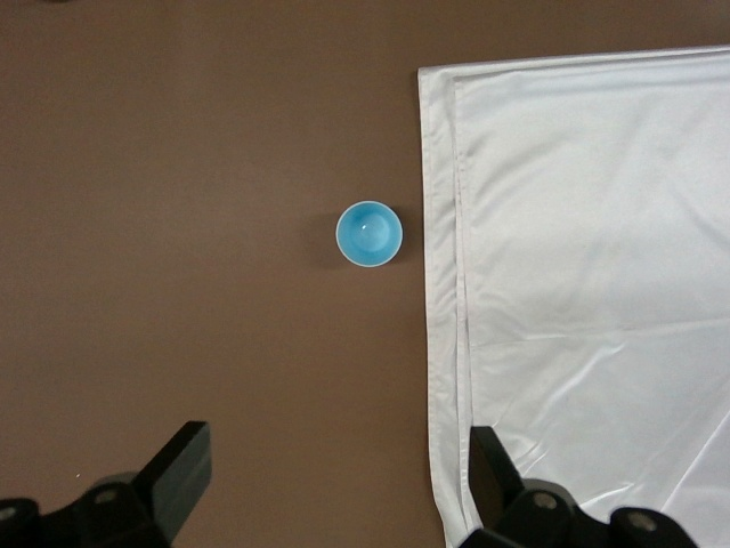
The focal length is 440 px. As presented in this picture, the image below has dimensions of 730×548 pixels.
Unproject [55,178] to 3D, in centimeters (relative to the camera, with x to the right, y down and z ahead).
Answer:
(-42.7, -13.7, 59.7)

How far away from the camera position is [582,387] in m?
0.611

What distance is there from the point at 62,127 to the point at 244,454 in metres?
0.516

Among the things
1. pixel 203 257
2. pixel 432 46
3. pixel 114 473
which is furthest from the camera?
pixel 114 473

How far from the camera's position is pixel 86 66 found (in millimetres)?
579

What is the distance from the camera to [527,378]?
2.006 ft

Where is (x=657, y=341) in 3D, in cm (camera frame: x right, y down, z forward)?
(39.6, 8.6, 60.1)

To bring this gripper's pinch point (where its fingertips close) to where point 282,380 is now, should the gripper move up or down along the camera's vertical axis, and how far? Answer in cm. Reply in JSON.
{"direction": "down", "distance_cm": 8.1}

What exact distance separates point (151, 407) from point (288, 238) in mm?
316

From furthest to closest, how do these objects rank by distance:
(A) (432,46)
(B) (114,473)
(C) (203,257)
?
(B) (114,473), (C) (203,257), (A) (432,46)

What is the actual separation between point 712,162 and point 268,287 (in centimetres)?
60.8

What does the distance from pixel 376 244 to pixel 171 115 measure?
0.323 meters

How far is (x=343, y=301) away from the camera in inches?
23.95

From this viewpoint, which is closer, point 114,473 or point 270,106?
point 270,106

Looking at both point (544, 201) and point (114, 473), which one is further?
point (114, 473)

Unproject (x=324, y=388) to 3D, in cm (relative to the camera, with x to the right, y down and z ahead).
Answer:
(-6.2, 15.5, 62.3)

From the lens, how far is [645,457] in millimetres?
621

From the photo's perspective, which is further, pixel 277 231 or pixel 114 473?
pixel 114 473

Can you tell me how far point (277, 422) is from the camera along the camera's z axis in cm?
63.0

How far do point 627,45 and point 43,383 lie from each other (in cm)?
91.8

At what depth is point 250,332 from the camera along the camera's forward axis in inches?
24.25

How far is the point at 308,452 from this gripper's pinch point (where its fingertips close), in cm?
51.3

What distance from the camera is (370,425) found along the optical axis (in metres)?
0.628

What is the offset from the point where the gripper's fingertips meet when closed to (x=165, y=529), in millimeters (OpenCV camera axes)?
(-46, 8, -42)

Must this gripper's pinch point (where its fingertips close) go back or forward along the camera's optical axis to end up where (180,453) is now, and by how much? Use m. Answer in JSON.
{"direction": "back", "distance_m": 0.036}

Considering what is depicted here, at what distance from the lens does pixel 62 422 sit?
2.094 ft

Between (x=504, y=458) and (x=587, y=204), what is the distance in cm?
54.0
